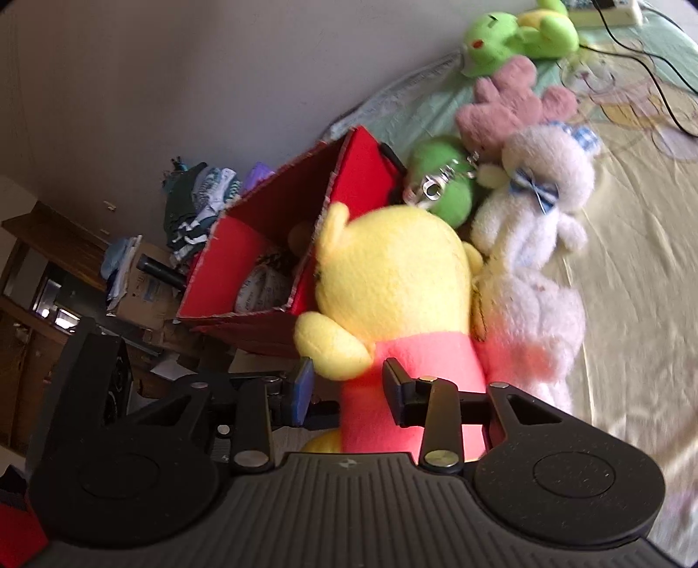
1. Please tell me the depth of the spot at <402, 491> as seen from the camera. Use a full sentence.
Looking through the camera, the spot at <402, 491> is about 4.8 centimeters away.
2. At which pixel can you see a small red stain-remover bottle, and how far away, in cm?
I'd need a view that shows the small red stain-remover bottle, and this one doesn't.
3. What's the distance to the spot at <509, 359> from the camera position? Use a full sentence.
The spot at <509, 359> sits 16.5 centimeters from the camera.
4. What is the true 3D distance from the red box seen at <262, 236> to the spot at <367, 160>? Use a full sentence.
A straight line from the red box seen at <262, 236> to the spot at <367, 160> would be 28.0 centimeters long.
